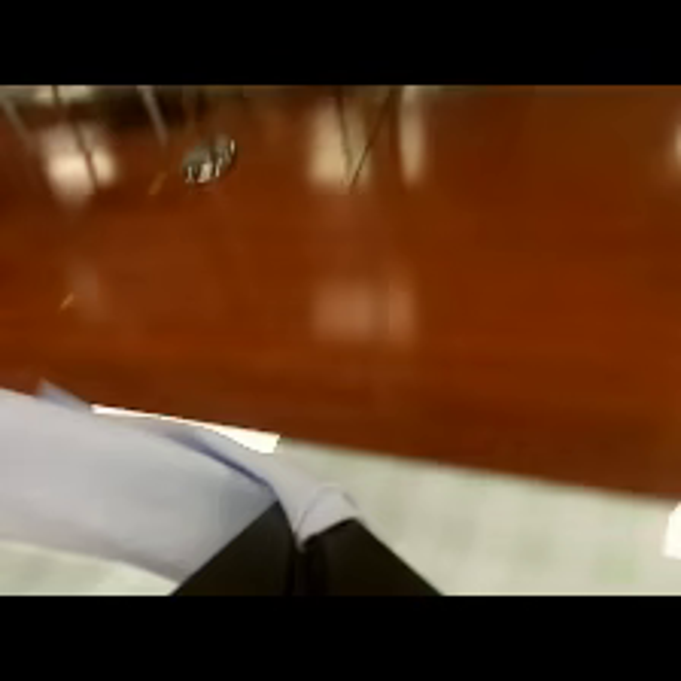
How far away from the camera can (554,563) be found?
2.267 feet

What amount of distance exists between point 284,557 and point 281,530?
0.015 meters

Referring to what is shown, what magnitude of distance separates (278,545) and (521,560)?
0.609m

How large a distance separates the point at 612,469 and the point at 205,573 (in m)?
0.694

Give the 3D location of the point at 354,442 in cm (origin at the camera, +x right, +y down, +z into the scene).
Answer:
(7.0, 7.6, 83.1)

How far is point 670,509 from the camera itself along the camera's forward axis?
27.13 inches

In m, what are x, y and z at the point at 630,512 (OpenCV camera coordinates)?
(0.335, 0.134, 0.699)

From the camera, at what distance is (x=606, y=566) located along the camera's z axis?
2.217ft

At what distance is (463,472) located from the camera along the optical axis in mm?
764

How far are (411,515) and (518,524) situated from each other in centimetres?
10.9

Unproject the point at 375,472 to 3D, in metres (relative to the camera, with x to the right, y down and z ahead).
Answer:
(0.091, 0.108, 0.795)

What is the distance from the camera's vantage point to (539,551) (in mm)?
700

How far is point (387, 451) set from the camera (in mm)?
811

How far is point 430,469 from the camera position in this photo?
2.554ft

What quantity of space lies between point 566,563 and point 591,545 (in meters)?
0.030

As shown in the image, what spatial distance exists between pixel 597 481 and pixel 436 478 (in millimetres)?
165

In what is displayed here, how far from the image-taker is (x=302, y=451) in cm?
83.6

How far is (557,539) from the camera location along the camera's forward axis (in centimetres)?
70.0
